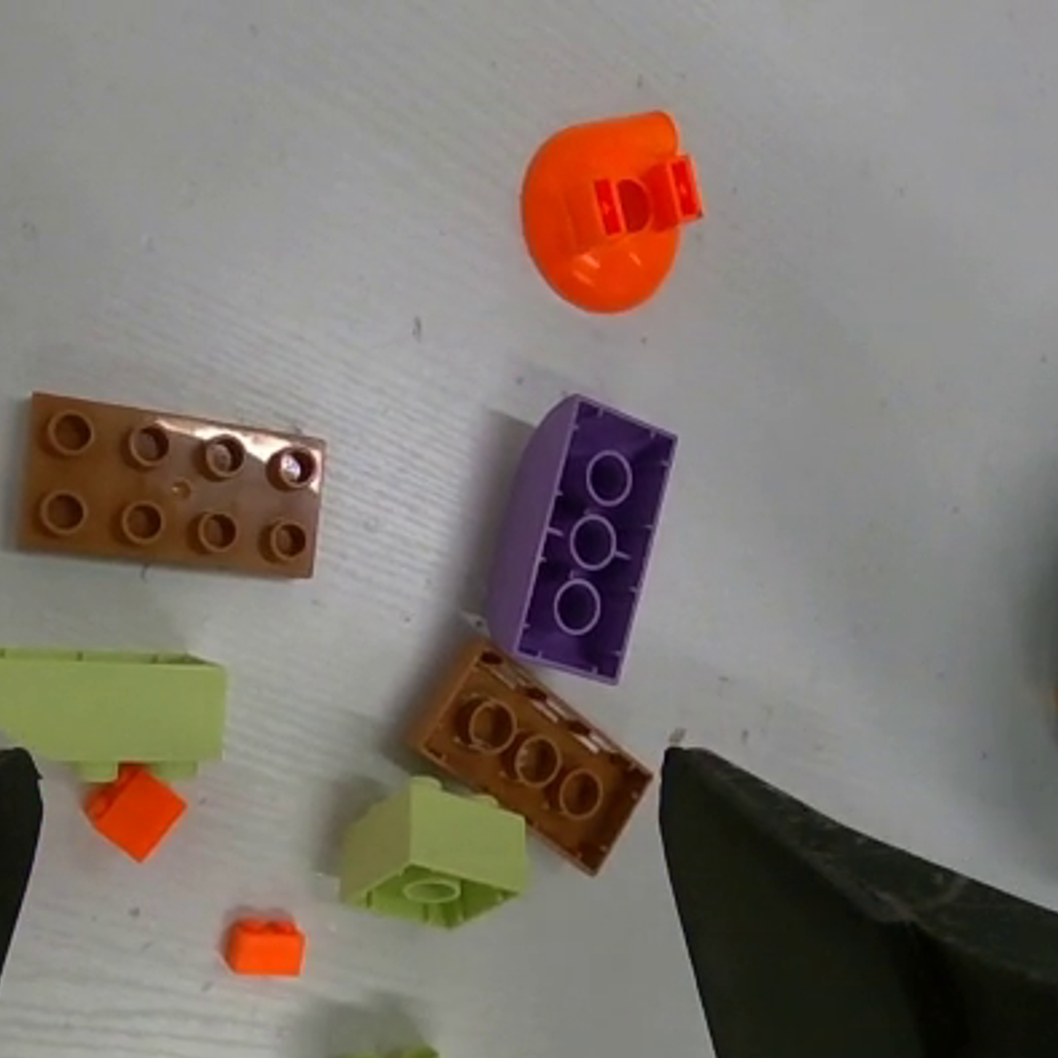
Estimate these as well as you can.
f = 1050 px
please estimate depth for the purple oblong plastic brick at (598,467)
[cm] Leave out the unit. 25.7
The purple oblong plastic brick at (598,467) — how wide is it in reality (cm)? Leave out the unit. 3.6
Give an estimate of the overall length of the purple oblong plastic brick at (598,467). [cm] Leave out the unit. 6.3
